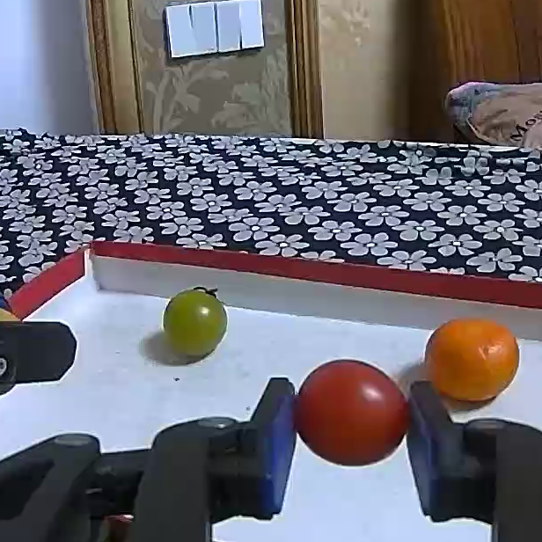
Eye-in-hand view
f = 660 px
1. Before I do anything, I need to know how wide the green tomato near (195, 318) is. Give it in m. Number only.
0.035
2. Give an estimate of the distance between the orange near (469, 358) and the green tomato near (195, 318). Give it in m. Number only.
0.142
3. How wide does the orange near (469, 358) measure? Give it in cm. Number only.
4.4
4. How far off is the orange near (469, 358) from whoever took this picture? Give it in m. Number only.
0.291
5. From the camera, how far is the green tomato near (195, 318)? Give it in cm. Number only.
33.5
